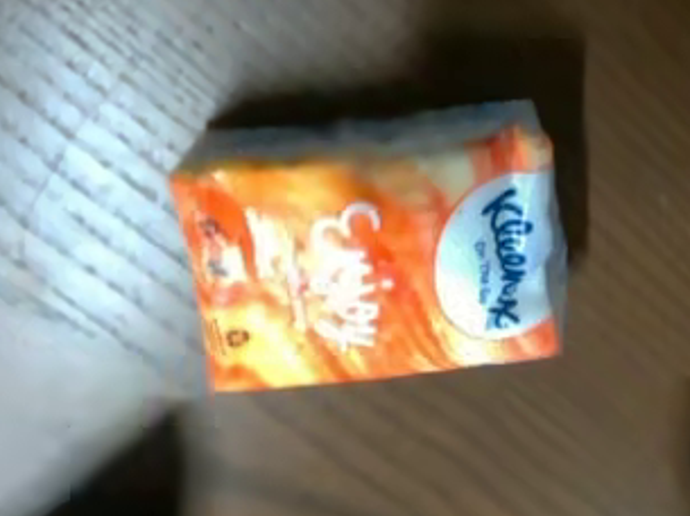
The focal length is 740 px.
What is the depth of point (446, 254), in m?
0.140
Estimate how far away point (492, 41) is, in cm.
15.3
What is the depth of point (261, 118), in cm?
15.6
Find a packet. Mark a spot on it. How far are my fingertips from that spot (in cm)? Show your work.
Where the fingertips would meet: pixel (424, 450), depth: about 9.5 cm
Packet: pixel (374, 231), depth: about 13.7 cm
Forward = object depth - fingertip depth = 13.7 - 9.5 = 4.2 cm
Right of the fingertips: about -0.9 cm
Down from the fingertips: about -2.5 cm
Distance = sqrt(forward^2 + right^2 + down^2) = sqrt(4.2^2 + (-0.9)^2 + (-2.5)^2) = 5.0 cm
